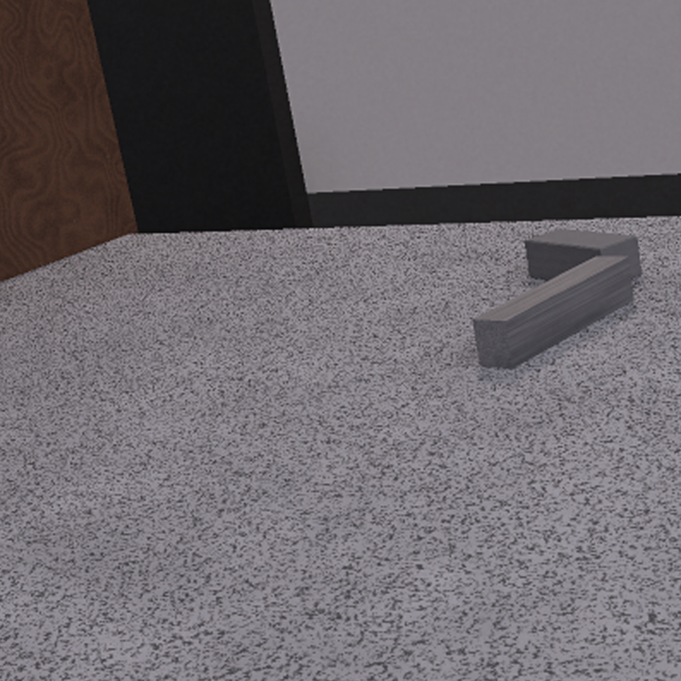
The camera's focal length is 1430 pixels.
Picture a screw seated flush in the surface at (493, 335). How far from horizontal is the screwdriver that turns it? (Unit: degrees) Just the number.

0

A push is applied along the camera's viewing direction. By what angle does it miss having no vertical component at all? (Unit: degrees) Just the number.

15

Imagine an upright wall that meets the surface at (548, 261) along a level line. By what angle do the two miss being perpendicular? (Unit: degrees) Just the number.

90

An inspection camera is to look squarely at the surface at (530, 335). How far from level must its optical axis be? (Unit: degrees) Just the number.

0

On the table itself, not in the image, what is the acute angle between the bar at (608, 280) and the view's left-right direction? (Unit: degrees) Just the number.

48

